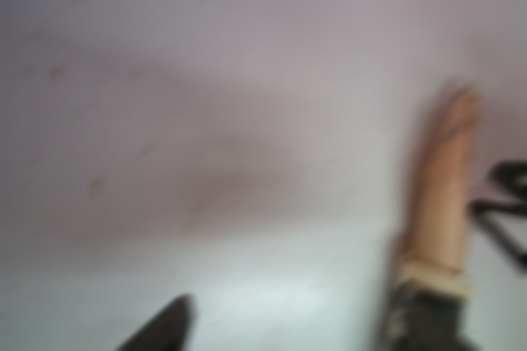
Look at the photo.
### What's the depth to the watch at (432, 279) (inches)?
~7.0 inches.

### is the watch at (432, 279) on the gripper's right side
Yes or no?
Yes.

